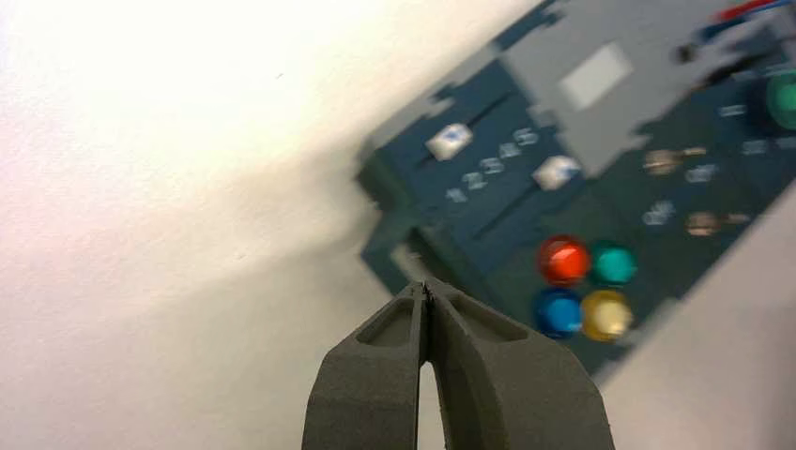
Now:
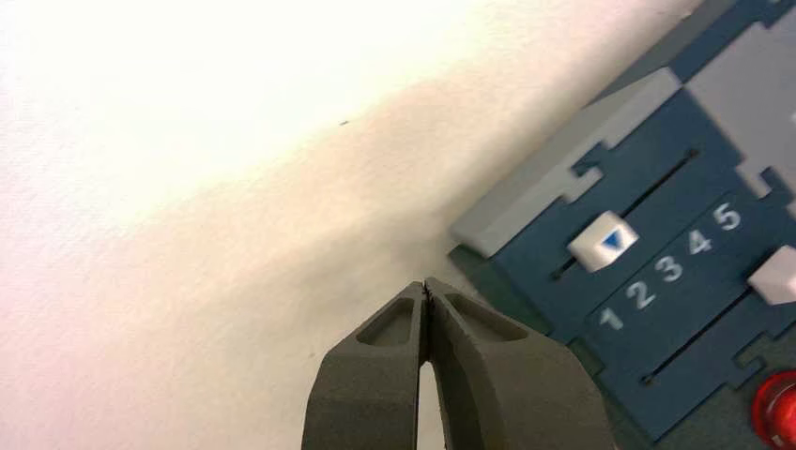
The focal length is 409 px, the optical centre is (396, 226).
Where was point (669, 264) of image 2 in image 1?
[490, 163]
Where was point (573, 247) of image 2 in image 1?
[429, 143]
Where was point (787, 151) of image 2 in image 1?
[559, 100]
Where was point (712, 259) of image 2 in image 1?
[518, 162]
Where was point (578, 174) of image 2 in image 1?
[436, 101]
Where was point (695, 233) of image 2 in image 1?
[506, 145]
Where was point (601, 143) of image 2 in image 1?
[450, 84]
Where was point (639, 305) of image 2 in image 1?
[471, 187]
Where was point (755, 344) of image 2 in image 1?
[542, 217]
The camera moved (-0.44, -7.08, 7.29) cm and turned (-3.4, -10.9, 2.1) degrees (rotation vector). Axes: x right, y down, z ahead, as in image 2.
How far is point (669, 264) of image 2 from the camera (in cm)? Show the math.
Match in image 1: (490, 163)
Lens distortion: small
With the camera's turn undone = (490, 163) rotated by (3.4, 10.9, -2.1) degrees = (575, 128)
Shift in y = 128 - 264 = -136 px
Pixels from centre = 128 - 226 = -98 px
Depth = (focal length × move down - pixels from centre × move ahead) / shift = (409 × (-7.08) - (-98) × 7.29) / (-136) = (-2895.72 - (-714.42)) / (-136) = -2181.3 / (-136) = 16.0 cm
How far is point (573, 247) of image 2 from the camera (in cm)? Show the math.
Match in image 1: (429, 143)
Lens distortion: small
With the camera's turn undone = (429, 143) rotated by (3.4, 10.9, -2.1) degrees = (507, 111)
Shift in y = 111 - 247 = -136 px
Pixels from centre = 111 - 226 = -115 px
Depth = (focal length × move down - pixels from centre × move ahead) / shift = (409 × (-7.08) - (-115) × 7.29) / (-136) = (-2895.72 - (-838.35)) / (-136) = -2057.37 / (-136) = 15.1 cm
